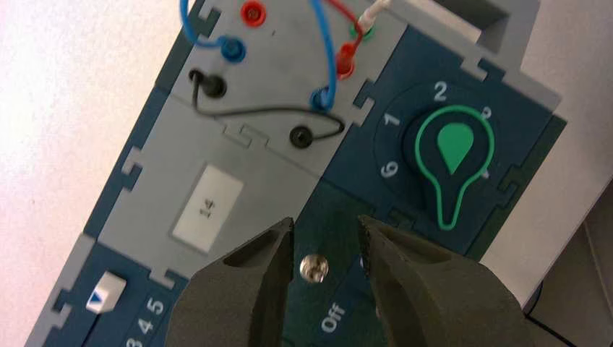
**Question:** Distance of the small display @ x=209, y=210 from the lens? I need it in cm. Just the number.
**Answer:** 18.7

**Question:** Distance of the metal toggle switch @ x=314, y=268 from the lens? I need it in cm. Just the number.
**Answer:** 19.0

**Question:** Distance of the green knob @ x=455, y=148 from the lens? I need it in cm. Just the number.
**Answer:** 16.1

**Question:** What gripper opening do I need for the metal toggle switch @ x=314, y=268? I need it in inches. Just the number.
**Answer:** 0.7

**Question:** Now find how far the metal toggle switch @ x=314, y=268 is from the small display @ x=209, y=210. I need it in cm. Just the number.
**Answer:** 7.2

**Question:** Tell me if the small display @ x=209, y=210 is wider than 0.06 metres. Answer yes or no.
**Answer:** No

